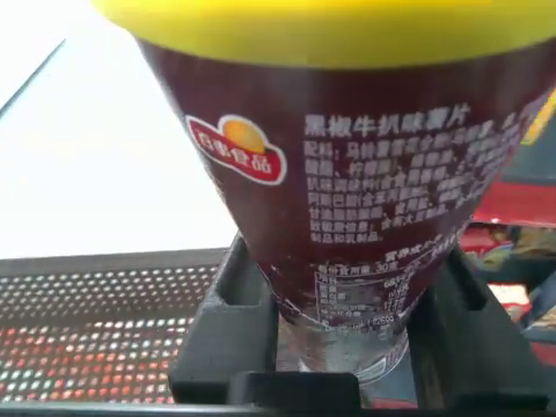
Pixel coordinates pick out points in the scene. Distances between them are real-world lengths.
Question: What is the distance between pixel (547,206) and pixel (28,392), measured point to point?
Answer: 52.5 centimeters.

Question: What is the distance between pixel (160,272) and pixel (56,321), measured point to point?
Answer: 13.3 centimeters.

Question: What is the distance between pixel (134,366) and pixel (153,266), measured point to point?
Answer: 10.2 centimeters.

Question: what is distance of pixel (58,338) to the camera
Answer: 40.3 centimeters.

